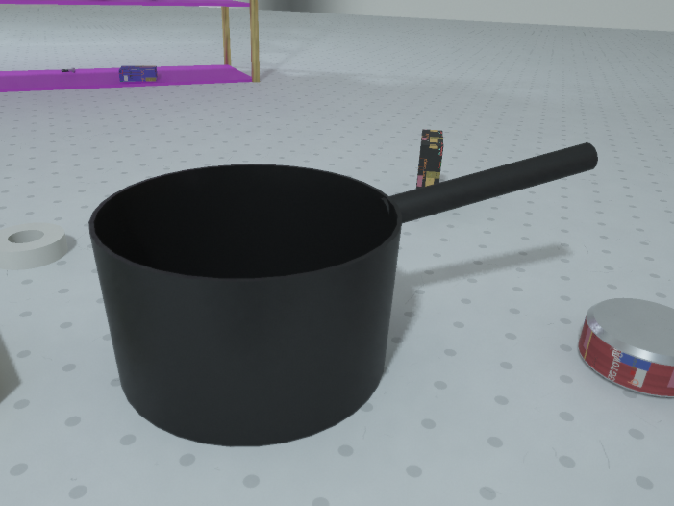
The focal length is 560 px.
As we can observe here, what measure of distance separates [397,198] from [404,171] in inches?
17.73

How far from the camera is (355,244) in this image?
450 millimetres

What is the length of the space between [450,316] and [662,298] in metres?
0.207

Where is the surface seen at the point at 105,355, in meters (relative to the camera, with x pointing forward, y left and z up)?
(0.410, 0.171, -0.075)

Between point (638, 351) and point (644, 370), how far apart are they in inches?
0.53

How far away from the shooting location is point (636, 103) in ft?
4.614

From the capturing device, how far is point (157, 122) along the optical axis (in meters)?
1.062

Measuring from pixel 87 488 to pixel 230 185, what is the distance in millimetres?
247

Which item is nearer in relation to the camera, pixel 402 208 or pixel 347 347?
pixel 347 347

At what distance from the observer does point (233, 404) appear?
0.319m

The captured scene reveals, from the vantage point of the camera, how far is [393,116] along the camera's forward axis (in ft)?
3.858

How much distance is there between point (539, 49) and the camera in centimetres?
252.5

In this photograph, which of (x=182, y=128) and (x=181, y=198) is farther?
(x=182, y=128)

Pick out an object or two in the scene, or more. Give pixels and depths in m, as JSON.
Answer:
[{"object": "pot", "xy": [266, 328], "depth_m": 0.297}, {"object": "can", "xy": [646, 347], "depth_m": 0.384}, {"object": "box", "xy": [430, 158], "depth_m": 0.655}]

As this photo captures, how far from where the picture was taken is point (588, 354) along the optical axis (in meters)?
0.414

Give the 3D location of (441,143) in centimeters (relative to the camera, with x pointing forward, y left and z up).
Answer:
(65.4, -12.1, 12.6)

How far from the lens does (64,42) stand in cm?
218.7
